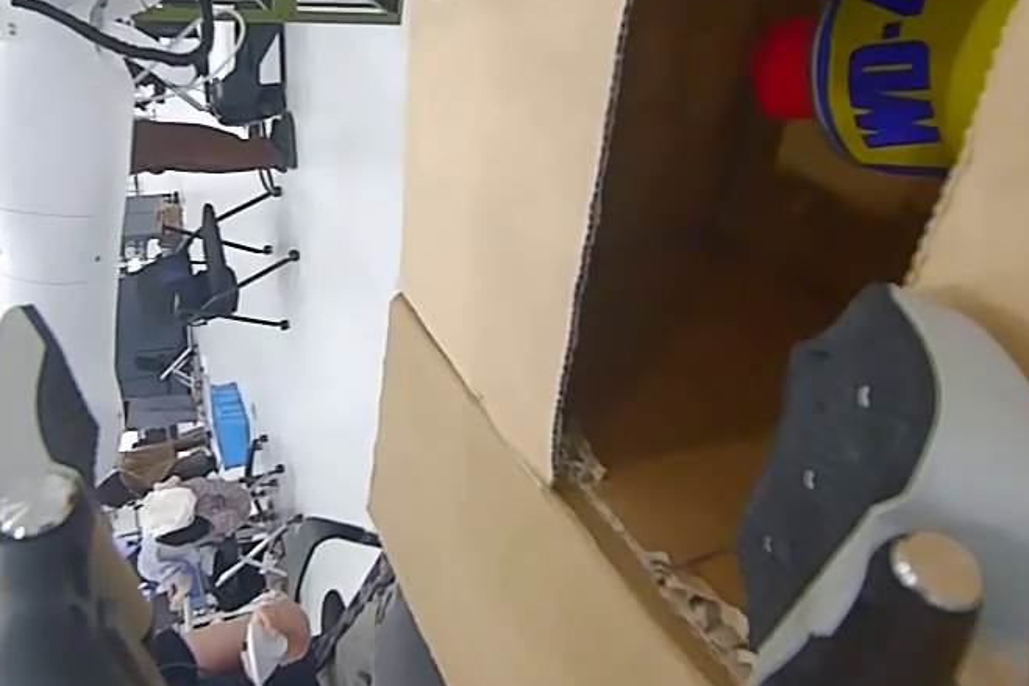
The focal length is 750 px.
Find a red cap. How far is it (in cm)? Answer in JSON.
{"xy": [784, 86], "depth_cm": 23.6}
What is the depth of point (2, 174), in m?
0.427
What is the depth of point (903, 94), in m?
0.185
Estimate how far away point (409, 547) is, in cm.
29.2
